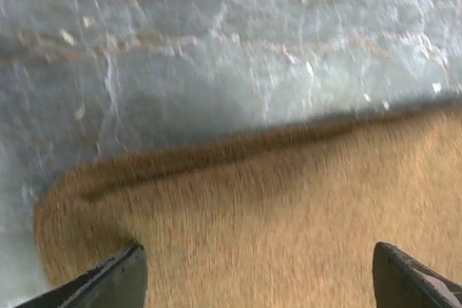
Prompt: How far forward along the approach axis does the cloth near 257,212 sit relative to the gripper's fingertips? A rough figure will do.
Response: Close to 24 mm.

